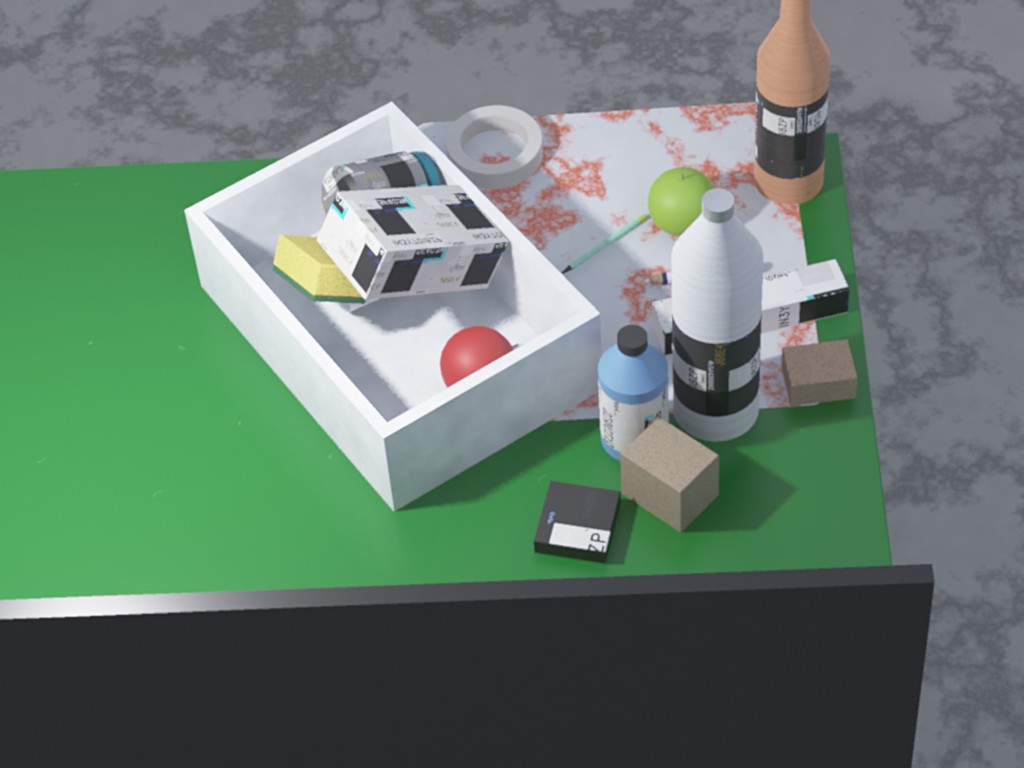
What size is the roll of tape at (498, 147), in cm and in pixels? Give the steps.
True span: about 10.5 cm
Edge pixels: (447, 147), (541, 147)
Span in pixels = 541 - 447 = 94 px
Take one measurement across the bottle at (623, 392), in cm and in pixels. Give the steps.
True span: about 6.7 cm
Edge pixels: (599, 393), (667, 391)
Span in pixels = sqrt((667 - 599)^2 + (393 - 391)^2) = 68 px
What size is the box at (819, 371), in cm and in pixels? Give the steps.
True span: about 7.3 cm
Edge pixels: (783, 376), (854, 368)
Span in pixels = sqrt((854 - 783)^2 + (376 - 368)^2) = 71 px
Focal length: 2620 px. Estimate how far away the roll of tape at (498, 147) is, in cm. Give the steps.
Distance = focal length * true span / span in pixels = 2620 * 10.5 / 94 = 292.7 cm
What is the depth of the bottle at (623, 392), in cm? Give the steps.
Distance = focal length * true span / span in pixels = 2620 * 6.7 / 68 = 258.1 cm
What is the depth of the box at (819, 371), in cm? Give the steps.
Distance = focal length * true span / span in pixels = 2620 * 7.3 / 71 = 269.4 cm
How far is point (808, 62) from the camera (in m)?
2.709
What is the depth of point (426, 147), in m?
2.778
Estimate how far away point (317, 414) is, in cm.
269.0
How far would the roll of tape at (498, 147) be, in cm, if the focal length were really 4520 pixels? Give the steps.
Distance = focal length * true span / span in pixels = 4520 * 10.5 / 94 = 504.9 cm
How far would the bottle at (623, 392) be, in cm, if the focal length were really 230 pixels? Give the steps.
Distance = focal length * true span / span in pixels = 230 * 6.7 / 68 = 22.7 cm
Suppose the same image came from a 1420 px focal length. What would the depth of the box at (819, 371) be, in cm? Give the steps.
Distance = focal length * true span / span in pixels = 1420 * 7.3 / 71 = 146.0 cm
